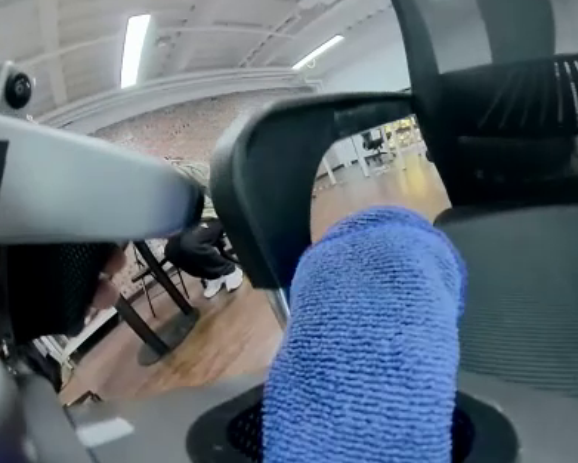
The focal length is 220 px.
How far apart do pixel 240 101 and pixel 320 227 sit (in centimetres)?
361.3

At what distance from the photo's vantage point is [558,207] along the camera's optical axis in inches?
6.54

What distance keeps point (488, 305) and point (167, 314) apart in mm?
2198

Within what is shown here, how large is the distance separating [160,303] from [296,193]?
8.537 feet

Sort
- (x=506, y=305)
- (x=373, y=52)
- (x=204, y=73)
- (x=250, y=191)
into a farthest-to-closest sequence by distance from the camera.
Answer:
(x=373, y=52) → (x=204, y=73) → (x=506, y=305) → (x=250, y=191)

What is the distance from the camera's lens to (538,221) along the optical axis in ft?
0.572

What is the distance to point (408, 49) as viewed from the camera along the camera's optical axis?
0.265 meters

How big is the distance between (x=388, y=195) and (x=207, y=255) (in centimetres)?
170.4

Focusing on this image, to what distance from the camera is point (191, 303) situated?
183.2cm

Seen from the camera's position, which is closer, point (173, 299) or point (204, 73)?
point (173, 299)

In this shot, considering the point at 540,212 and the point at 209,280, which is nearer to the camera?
the point at 540,212

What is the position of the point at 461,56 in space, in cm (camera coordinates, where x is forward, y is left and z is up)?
(21.0, -22.1, 25.8)

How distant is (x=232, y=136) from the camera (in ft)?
0.304

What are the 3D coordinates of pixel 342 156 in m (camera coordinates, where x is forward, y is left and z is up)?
(5.188, -1.219, 1.845)

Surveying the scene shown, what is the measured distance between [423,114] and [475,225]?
181mm

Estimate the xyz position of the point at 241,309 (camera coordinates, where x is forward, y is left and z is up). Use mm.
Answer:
(1345, 300, -468)

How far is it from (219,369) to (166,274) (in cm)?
94.8

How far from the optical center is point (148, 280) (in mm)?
2779

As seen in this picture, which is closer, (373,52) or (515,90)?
(515,90)

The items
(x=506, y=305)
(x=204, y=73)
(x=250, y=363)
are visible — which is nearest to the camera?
(x=506, y=305)

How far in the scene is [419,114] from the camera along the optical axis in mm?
272

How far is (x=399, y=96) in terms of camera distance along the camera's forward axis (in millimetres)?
238

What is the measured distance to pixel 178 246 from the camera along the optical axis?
1.525 meters
